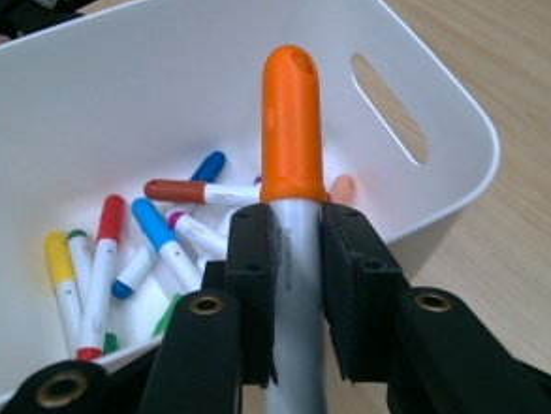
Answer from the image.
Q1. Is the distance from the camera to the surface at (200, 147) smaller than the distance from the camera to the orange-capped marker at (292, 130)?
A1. no

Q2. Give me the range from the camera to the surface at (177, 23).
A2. Its depth is about 0.243 m.

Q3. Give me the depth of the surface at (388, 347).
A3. It's about 0.077 m away.

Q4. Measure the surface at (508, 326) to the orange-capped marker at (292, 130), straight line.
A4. About 0.231 m, straight-line.

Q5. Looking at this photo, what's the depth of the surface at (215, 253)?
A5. Looks like 0.278 m.

